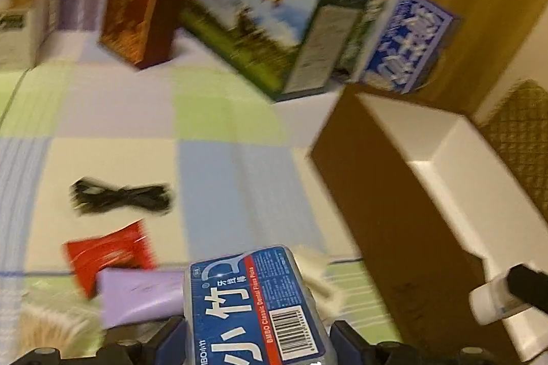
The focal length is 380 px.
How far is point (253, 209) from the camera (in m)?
0.39
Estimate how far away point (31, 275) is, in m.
0.27
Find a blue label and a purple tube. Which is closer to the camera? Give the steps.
Blue label: at (254, 321), depth ≈ 14.3 cm
Purple tube: at (135, 296), depth ≈ 26.1 cm
Compare the depths: 14.3 < 26.1
Closer to the camera: blue label
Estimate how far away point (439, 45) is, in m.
0.51
